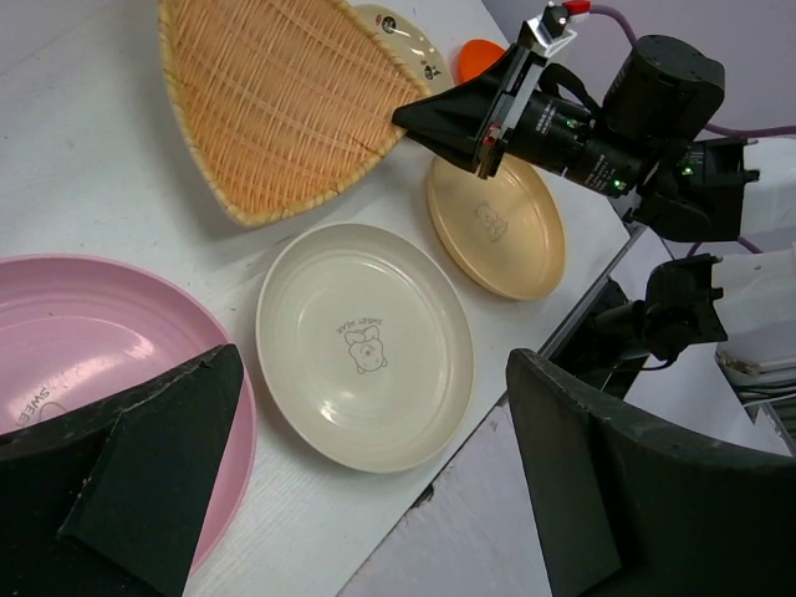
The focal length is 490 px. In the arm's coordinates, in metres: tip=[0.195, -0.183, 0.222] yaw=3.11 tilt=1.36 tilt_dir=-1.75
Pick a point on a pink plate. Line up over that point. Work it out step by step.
Pink plate: at (92, 326)
Going straight down, the gripper lands at: (195, 443)
Offset right in the picture ≈ -0.072 m
Offset up in the picture ≈ 0.062 m
Picture right, in the arm's axes = (cos(yaw), sin(yaw)) = (cos(3.11), sin(3.11)) = (-1.000, 0.032)
Picture up, in the arm's axes = (-sin(yaw), cos(yaw)) = (-0.032, -1.000)
Move = offset right × picture right + offset up × picture up = -0.072 × (-1.000, 0.032) + 0.062 × (-0.032, -1.000) = (0.070, -0.064) m
New position = tip + move = (0.195, -0.183) + (0.070, -0.064) = (0.265, -0.247) m
Distance to move = √(0.070² + (-0.064)²) = 0.095 m
Lined up to begin with (within 0.02 m)? 0.095 ≥ 0.02, so no
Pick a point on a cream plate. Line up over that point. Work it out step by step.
Cream plate: at (366, 342)
Going straight down, the gripper lands at: (195, 443)
Offset right in the picture ≈ 0.119 m
Offset up in the picture ≈ 0.091 m
Picture right, in the arm's axes = (cos(yaw), sin(yaw)) = (cos(3.11), sin(3.11)) = (-1.000, 0.032)
Picture up, in the arm's axes = (-sin(yaw), cos(yaw)) = (-0.032, -1.000)
Move = offset right × picture right + offset up × picture up = 0.119 × (-1.000, 0.032) + 0.091 × (-0.032, -1.000) = (-0.122, -0.087) m
New position = tip + move = (0.195, -0.183) + (-0.122, -0.087) = (0.073, -0.270) m
Distance to move = √((-0.122)² + (-0.087)²) = 0.150 m
Lined up to begin with (within 0.02 m)? 0.150 ≥ 0.02, so no
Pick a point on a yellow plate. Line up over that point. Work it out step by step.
Yellow plate: at (499, 226)
Going straight down, the gripper lands at: (195, 443)
Offset right in the picture ≈ 0.282 m
Offset up in the picture ≈ 0.260 m
Picture right, in the arm's axes = (cos(yaw), sin(yaw)) = (cos(3.11), sin(3.11)) = (-1.000, 0.032)
Picture up, in the arm's axes = (-sin(yaw), cos(yaw)) = (-0.032, -1.000)
Move = offset right × picture right + offset up × picture up = 0.282 × (-1.000, 0.032) + 0.260 × (-0.032, -1.000) = (-0.290, -0.251) m
New position = tip + move = (0.195, -0.183) + (-0.290, -0.251) = (-0.095, -0.434) m
Distance to move = √((-0.290)² + (-0.251)²) = 0.384 m
Lined up to begin with (within 0.02 m)? 0.384 ≥ 0.02, so no
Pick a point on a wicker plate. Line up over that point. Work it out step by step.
Wicker plate: at (286, 92)
Going straight down, the gripper lands at: (195, 443)
Offset right in the picture ≈ 0.016 m
Offset up in the picture ≈ 0.278 m
Picture right, in the arm's axes = (cos(yaw), sin(yaw)) = (cos(3.11), sin(3.11)) = (-1.000, 0.032)
Picture up, in the arm's axes = (-sin(yaw), cos(yaw)) = (-0.032, -1.000)
Move = offset right × picture right + offset up × picture up = 0.016 × (-1.000, 0.032) + 0.278 × (-0.032, -1.000) = (-0.025, -0.277) m
New position = tip + move = (0.195, -0.183) + (-0.025, -0.277) = (0.170, -0.460) m
Distance to move = √((-0.025)² + (-0.277)²) = 0.278 m
Lined up to begin with (within 0.02 m)? 0.278 ≥ 0.02, so no
